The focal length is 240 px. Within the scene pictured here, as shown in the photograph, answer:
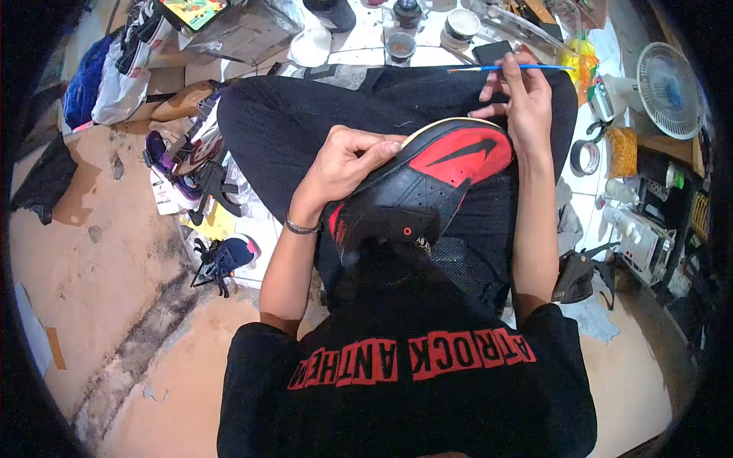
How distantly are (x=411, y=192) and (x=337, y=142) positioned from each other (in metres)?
0.097

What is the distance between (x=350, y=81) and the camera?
380mm

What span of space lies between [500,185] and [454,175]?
0.106 metres

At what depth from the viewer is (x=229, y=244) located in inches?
22.62

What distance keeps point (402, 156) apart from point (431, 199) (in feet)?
0.195

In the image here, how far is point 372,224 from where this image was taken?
254mm

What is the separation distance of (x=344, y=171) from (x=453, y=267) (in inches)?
7.15

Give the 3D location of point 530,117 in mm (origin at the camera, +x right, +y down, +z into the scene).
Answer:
(184, -122, 196)

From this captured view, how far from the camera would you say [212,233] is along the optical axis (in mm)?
623

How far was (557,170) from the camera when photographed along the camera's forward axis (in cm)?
28.3

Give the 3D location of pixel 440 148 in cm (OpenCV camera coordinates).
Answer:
(8.3, -8.8, 25.1)

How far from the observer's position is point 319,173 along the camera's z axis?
0.257 m

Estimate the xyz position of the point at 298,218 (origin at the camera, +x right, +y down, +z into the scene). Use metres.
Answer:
(-0.088, -0.008, 0.286)

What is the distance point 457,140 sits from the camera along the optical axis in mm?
248

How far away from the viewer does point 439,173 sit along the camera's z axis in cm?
25.6

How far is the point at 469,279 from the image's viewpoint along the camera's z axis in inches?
11.64
